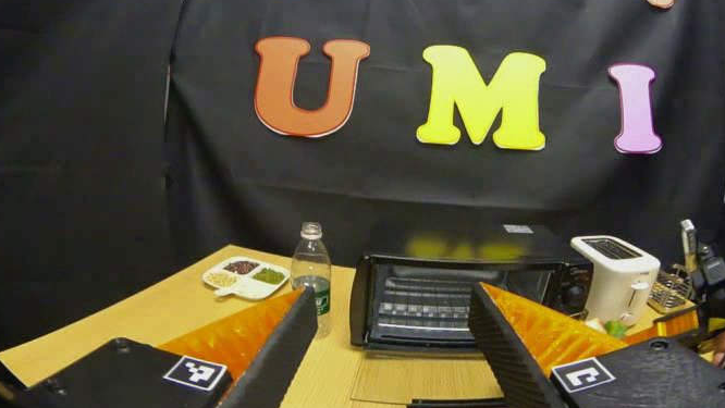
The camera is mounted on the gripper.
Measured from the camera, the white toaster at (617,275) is 409 millimeters away.
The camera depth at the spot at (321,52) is 783 millimeters.
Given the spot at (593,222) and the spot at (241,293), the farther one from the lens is the spot at (593,222).
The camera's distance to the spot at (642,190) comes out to 725 millimeters.
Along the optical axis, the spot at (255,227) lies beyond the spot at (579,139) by 152 millimeters.
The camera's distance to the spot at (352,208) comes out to 856 millimeters.
